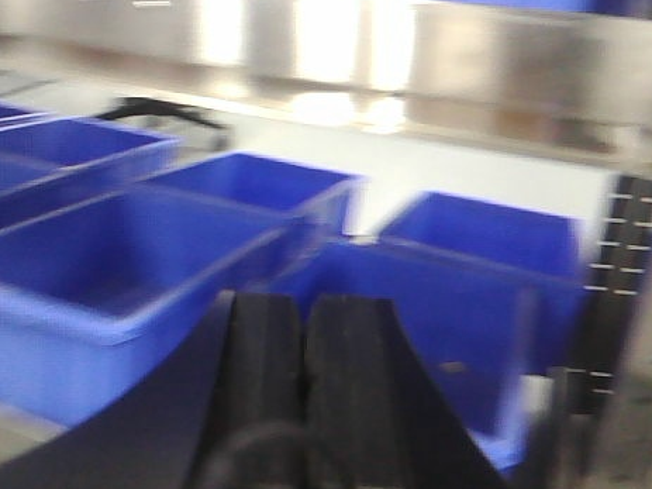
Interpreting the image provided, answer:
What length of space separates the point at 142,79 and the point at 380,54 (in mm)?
222

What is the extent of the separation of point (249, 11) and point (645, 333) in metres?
0.497

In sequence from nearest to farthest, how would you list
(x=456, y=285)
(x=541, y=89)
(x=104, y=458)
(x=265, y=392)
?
(x=104, y=458)
(x=265, y=392)
(x=541, y=89)
(x=456, y=285)

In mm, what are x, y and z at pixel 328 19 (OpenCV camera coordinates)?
(3, -180, 548)

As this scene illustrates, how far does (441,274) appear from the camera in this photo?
1183mm

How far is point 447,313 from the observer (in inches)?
45.94

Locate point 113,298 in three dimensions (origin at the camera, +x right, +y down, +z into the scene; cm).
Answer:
(-41.0, 10.3, 134.2)

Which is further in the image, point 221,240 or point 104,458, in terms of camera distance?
point 221,240

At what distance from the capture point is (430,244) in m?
1.616

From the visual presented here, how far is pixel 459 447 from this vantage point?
8.5 cm

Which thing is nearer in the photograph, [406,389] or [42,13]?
[406,389]

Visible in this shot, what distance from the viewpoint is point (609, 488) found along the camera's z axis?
83.1 cm

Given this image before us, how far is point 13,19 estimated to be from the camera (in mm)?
623

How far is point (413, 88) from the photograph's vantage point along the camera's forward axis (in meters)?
0.544

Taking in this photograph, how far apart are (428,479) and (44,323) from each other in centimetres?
88.8

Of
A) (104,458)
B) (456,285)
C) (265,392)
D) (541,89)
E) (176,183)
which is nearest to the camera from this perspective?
(104,458)

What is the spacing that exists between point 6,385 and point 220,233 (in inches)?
21.37

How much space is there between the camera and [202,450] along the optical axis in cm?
7.6

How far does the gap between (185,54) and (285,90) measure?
0.312 feet

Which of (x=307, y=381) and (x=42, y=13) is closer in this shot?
(x=307, y=381)

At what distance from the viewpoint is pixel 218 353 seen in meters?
0.100

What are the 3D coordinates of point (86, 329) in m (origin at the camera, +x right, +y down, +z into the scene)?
(-0.296, 0.104, 0.862)
